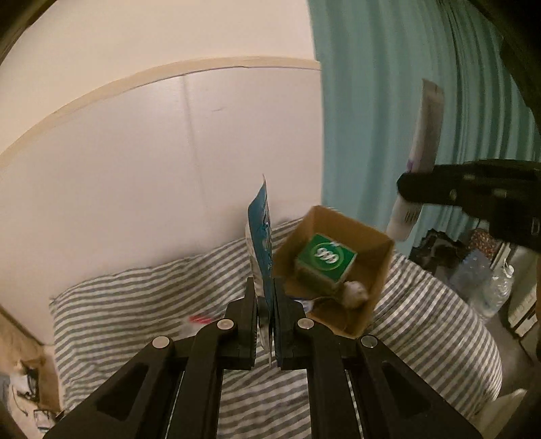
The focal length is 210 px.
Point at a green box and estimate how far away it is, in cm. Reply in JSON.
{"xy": [324, 264], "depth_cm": 34.8}
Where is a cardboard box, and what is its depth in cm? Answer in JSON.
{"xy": [372, 246], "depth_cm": 37.6}
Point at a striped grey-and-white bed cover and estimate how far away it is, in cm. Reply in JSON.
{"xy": [106, 317], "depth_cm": 32.3}
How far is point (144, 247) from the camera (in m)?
0.425
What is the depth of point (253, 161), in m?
0.448
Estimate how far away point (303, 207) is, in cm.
58.1
